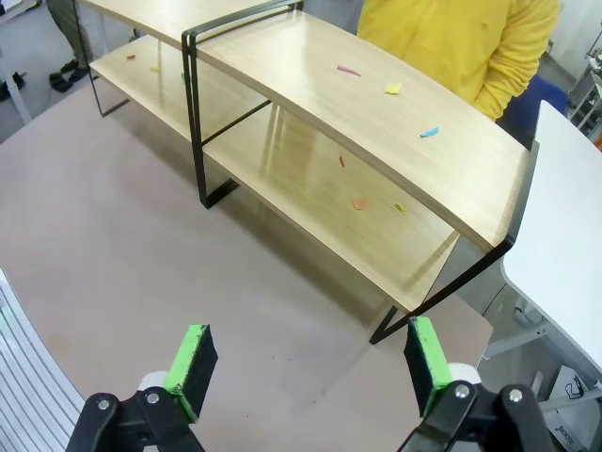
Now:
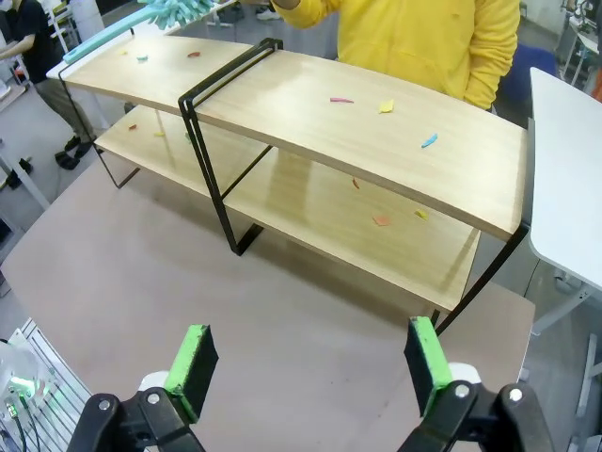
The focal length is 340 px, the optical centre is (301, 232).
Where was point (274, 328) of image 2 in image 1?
[226, 289]
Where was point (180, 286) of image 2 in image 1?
[140, 227]
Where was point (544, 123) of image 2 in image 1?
[545, 156]
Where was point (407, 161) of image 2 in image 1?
[403, 146]
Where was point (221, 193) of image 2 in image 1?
[202, 139]
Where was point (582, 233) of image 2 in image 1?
[554, 269]
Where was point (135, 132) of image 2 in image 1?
[133, 62]
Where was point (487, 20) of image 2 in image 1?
[514, 39]
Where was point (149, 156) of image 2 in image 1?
[140, 89]
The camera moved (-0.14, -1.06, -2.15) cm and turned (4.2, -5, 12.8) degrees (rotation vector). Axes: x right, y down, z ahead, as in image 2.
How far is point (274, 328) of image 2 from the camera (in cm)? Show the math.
Match in image 1: (226, 289)
Lens distortion: small
Without the rotation = (226, 289) rotated by (-4.2, 5, -12.8) degrees = (273, 326)
Disparity in y = 326 - 328 = -2 px, too small to triangulate
Depth by eye ≈ 58.5 cm
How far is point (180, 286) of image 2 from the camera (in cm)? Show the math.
Match in image 1: (140, 227)
Lens distortion: too large to triangulate
Depth by eye ≈ 63.6 cm
